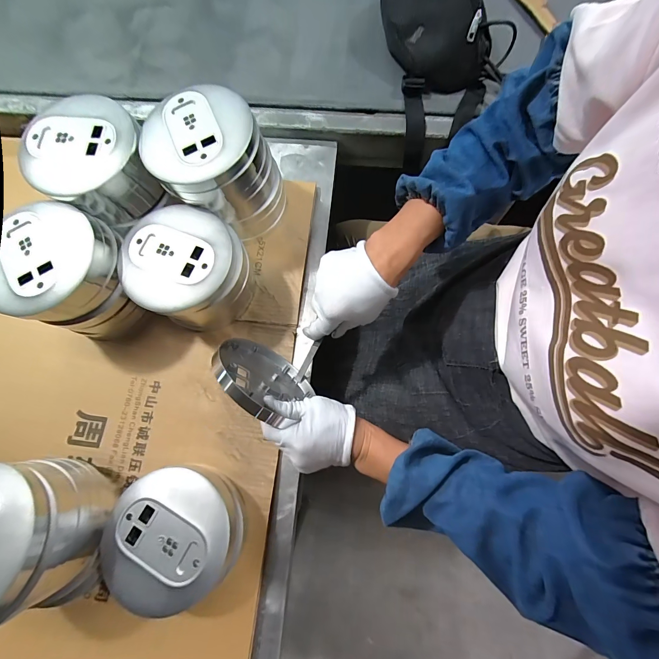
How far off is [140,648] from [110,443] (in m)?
0.224

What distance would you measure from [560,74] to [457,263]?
233mm

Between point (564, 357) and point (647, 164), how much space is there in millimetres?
123

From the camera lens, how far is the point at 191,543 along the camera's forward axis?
33.4cm

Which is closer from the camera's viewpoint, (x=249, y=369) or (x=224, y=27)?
(x=249, y=369)

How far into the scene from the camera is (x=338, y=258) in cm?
35.4

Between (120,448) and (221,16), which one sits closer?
(120,448)

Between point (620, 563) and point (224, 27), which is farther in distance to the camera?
point (224, 27)

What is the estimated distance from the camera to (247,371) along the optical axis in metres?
0.385

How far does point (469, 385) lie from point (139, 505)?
39.2cm

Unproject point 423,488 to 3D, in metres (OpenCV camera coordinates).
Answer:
(0.087, 0.147, 0.300)

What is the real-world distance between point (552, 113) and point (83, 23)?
2.528ft

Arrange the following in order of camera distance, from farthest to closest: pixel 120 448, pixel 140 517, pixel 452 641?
1. pixel 452 641
2. pixel 120 448
3. pixel 140 517

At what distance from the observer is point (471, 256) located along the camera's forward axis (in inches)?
17.78

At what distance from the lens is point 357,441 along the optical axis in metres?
0.343

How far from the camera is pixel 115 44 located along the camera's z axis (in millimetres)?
543

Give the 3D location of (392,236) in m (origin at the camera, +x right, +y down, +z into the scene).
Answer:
(0.065, -0.096, 0.332)

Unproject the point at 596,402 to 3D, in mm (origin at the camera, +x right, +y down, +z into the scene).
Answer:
(164, 45, 197)

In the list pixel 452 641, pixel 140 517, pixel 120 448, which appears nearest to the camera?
pixel 140 517

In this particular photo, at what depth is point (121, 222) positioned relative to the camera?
0.417 metres

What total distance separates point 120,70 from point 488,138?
0.603m

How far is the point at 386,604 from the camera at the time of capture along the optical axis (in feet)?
3.129

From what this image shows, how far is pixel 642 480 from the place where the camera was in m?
0.183
